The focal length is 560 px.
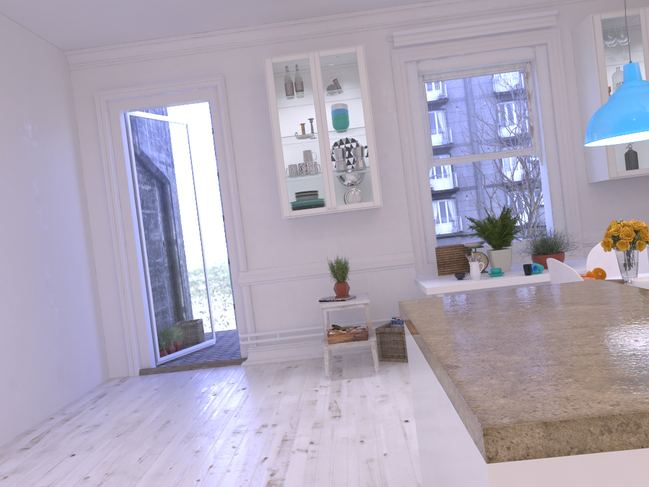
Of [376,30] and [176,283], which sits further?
[176,283]

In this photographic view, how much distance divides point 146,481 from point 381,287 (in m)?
2.73

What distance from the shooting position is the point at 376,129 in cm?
491

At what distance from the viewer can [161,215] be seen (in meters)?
5.55

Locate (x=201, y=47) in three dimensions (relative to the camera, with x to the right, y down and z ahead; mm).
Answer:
(-1085, -1727, 4948)

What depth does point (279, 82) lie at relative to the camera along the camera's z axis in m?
4.55

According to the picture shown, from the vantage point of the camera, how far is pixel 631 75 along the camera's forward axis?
3.08m

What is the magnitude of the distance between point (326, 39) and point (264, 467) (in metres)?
3.62

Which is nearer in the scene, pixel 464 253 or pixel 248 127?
pixel 464 253

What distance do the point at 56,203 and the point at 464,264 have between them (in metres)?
3.34

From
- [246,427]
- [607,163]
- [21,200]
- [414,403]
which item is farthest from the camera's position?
[607,163]

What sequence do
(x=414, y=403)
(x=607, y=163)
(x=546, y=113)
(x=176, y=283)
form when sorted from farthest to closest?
(x=176, y=283) → (x=546, y=113) → (x=607, y=163) → (x=414, y=403)

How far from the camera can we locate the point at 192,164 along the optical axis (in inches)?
236

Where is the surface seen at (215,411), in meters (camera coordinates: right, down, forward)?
(-0.72, 1.11, 3.72)

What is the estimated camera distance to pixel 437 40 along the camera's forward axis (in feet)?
15.7

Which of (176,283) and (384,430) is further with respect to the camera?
(176,283)

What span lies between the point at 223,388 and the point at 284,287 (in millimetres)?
1093

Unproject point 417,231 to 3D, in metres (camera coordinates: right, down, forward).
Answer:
(0.81, -0.11, 4.92)

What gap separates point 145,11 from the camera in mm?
4320

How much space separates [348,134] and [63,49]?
8.59 feet

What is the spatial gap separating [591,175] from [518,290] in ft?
11.5

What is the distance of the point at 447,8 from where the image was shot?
4.84 meters

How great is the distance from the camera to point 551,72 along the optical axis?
4.84m
